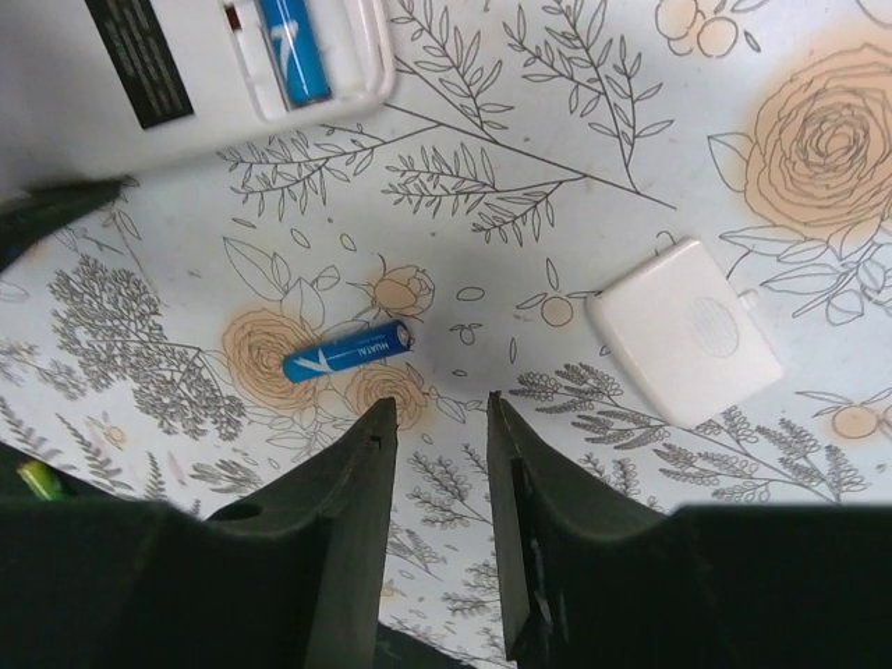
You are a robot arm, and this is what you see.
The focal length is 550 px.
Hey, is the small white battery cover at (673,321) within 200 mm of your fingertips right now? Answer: yep
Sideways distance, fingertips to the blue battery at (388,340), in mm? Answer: left by 17 mm
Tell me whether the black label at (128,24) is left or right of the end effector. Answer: left
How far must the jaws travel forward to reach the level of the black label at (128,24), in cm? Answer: 6.1 cm
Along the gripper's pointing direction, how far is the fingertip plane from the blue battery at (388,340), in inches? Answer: 1.1 in
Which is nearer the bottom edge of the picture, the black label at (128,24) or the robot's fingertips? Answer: the robot's fingertips
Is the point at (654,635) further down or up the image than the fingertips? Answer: down
